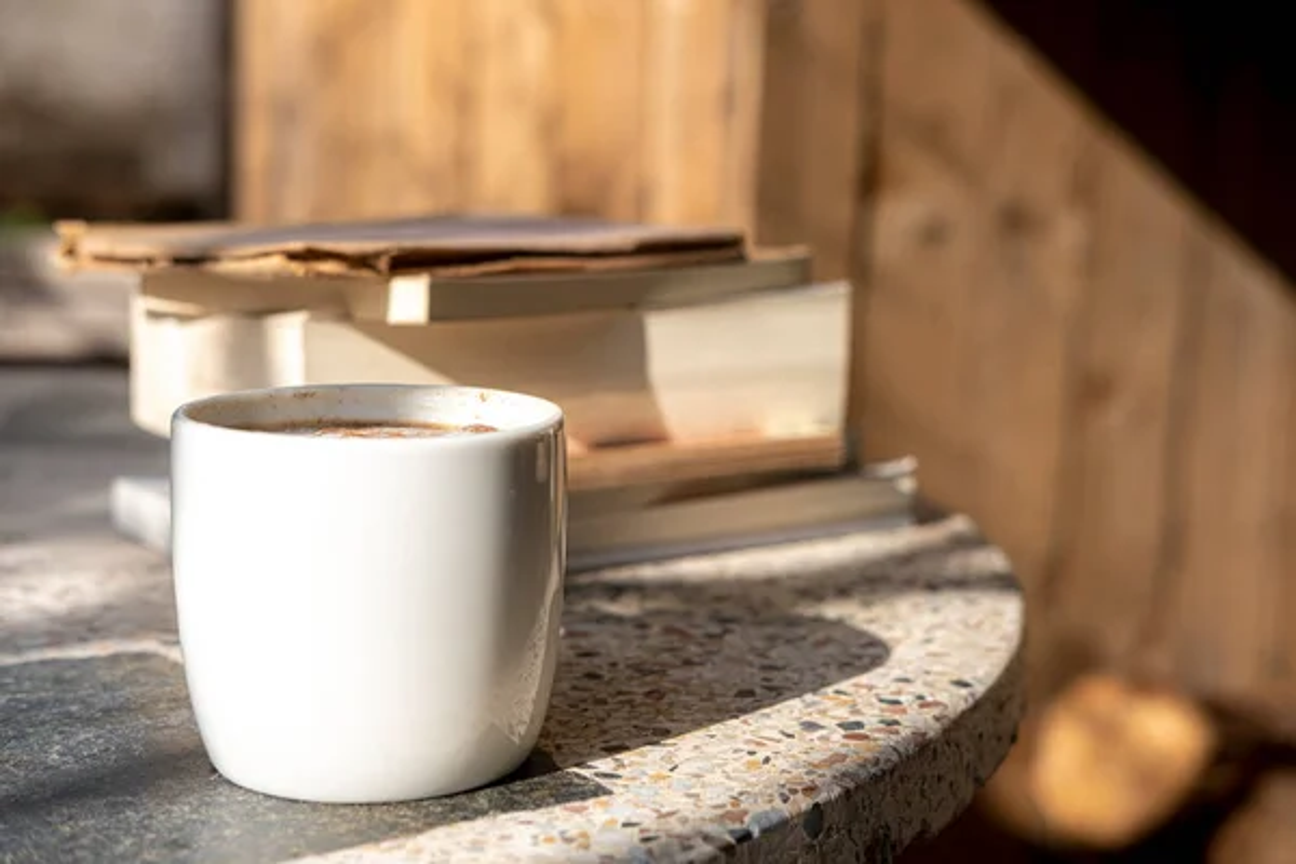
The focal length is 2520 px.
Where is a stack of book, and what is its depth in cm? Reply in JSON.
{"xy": [538, 320], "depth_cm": 70.2}
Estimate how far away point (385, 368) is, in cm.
67.6
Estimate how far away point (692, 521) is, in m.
0.739
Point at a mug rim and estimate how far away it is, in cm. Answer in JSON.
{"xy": [370, 387], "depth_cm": 59.1}
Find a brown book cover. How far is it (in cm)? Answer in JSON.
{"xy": [400, 247], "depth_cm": 65.5}
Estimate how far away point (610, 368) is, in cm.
71.5
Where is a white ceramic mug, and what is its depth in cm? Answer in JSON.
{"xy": [370, 588], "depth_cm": 53.9}
